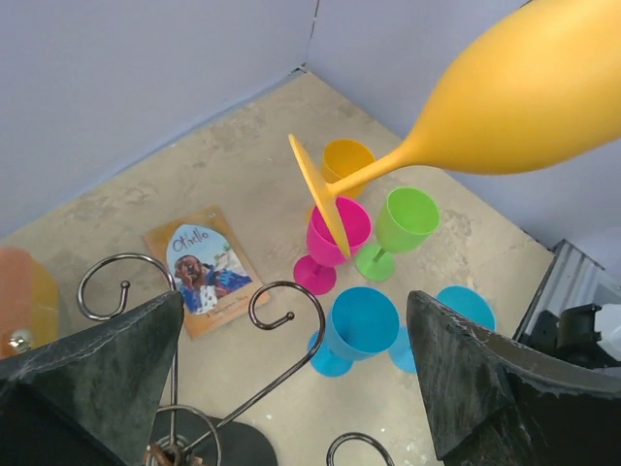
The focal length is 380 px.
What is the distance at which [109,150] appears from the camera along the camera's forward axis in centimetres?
63.8

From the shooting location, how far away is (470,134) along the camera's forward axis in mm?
181

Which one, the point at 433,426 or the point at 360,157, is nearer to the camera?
the point at 433,426

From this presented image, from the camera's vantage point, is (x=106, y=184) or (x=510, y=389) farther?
(x=106, y=184)

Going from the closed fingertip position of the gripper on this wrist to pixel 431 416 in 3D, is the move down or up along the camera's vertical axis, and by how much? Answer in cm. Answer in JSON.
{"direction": "down", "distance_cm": 3.2}

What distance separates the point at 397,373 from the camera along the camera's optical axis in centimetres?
58.7

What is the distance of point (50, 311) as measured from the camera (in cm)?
40.6

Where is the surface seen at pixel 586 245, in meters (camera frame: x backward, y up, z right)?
(-0.782, -0.018, 0.568)

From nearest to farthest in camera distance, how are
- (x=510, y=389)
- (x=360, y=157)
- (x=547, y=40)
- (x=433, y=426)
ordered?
(x=510, y=389) → (x=433, y=426) → (x=547, y=40) → (x=360, y=157)

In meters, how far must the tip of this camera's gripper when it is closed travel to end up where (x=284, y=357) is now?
0.44

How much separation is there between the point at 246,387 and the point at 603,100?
50.9 cm

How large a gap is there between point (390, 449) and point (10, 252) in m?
0.52

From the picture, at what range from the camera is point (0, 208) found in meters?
0.55

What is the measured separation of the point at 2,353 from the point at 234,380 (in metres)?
0.29

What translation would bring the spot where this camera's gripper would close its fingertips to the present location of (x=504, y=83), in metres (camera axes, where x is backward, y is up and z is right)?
(-0.019, 0.093, 0.093)

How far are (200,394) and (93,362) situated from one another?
1.564ft

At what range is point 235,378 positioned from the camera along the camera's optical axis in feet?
1.75

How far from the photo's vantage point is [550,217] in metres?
0.80

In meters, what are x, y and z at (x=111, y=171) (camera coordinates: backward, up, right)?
(-0.659, 0.114, -0.359)

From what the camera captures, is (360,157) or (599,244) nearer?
(360,157)

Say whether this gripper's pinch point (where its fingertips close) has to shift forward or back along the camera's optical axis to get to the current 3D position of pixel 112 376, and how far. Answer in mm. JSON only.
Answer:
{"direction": "back", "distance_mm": 54}

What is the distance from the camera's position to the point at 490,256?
2.459 ft

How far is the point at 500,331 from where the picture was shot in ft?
2.19

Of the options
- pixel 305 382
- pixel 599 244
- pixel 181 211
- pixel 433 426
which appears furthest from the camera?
pixel 599 244

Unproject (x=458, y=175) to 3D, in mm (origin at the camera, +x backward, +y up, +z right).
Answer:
(-861, 140, 327)

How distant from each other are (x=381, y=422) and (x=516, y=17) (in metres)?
0.52

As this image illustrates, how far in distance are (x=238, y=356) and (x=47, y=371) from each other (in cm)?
50.3
